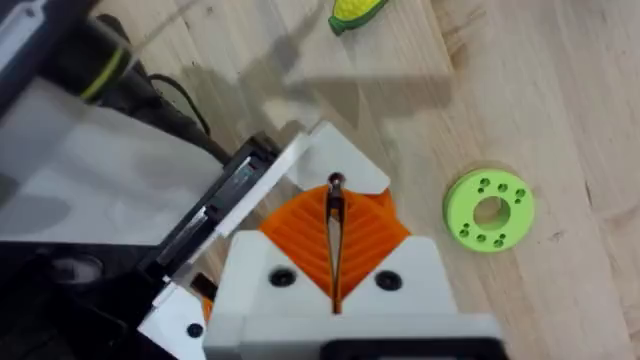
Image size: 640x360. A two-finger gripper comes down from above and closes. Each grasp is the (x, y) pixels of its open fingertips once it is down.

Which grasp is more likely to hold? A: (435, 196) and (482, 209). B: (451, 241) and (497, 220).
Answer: A

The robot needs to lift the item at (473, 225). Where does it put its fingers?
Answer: [[454, 241], [489, 161]]

